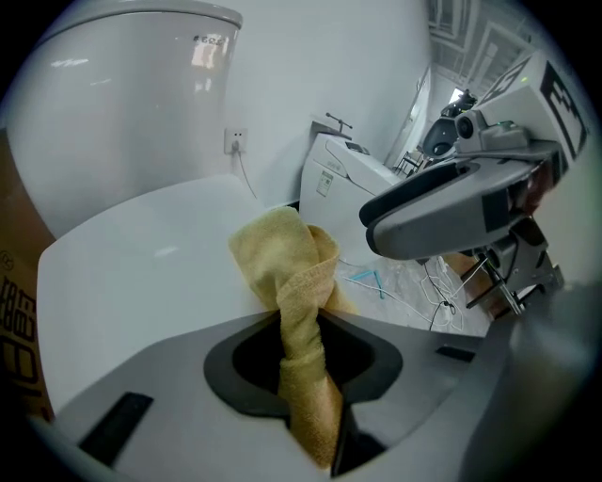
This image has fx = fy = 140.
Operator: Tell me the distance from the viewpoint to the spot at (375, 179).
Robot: It's about 0.45 meters away.
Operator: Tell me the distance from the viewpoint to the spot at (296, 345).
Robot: It's about 0.08 meters away.
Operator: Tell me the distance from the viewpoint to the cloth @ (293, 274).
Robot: It's about 0.10 meters away.
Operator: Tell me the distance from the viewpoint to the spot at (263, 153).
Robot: It's about 0.52 meters away.
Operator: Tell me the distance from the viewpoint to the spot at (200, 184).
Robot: It's about 0.18 meters away.
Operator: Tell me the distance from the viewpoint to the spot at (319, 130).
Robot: It's about 0.58 meters away.
